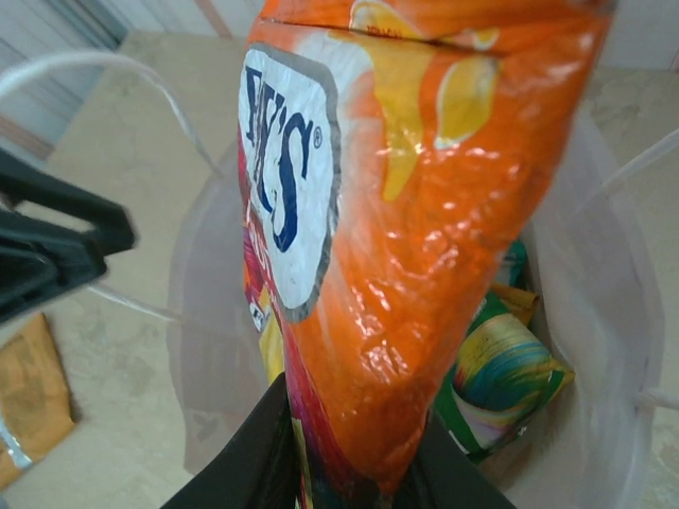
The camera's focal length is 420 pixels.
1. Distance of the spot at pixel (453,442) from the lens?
6.9 centimetres
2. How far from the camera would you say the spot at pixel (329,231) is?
6.9 centimetres
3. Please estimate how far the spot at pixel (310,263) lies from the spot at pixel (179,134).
62.5 centimetres
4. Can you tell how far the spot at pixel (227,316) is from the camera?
48.3 centimetres
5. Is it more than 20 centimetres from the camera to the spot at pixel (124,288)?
Yes
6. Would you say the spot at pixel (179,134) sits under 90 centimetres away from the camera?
Yes
